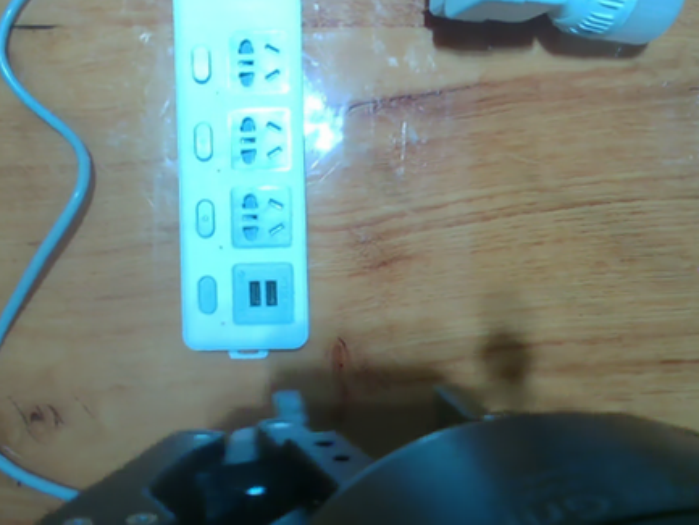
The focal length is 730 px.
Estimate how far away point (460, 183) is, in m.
0.42
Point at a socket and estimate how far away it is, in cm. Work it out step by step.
Location: (262, 226)
Edge pixels: (261, 188), (261, 247)
Apparent size = 247 - 188 = 59 px
True size ≈ 3.3 cm
Depth = focal length × true size / apparent size = 730 × 3.3 / 59 = 40.8 cm
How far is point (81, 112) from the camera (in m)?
0.43
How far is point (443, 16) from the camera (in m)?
0.42
